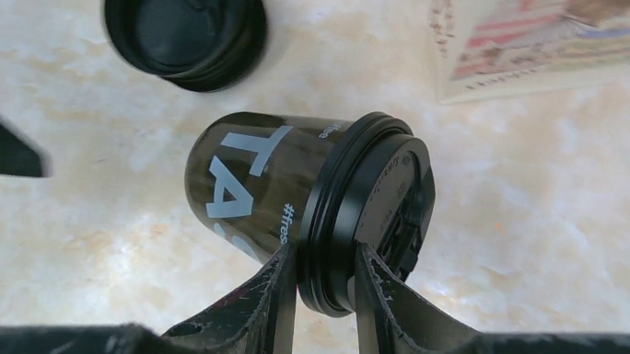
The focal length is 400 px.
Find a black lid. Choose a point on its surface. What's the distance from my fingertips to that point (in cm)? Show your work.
Where the fingertips would meet: pixel (326, 250), depth ~ 14.9 cm
Black lid: pixel (183, 17), depth ~ 25.5 cm
Ahead = object depth - fingertip depth = 25.5 - 14.9 = 10.6 cm
Right of the fingertips ~ -9.5 cm
Down from the fingertips ~ -13.5 cm
Distance = sqrt(ahead**2 + right**2 + down**2) = sqrt(10.6**2 + (-9.5)**2 + (-13.5)**2) = 19.6 cm
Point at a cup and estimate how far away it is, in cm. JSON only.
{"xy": [316, 183], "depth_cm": 13.7}
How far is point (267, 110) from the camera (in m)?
0.29
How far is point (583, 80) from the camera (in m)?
0.27
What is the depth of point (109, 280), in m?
0.29
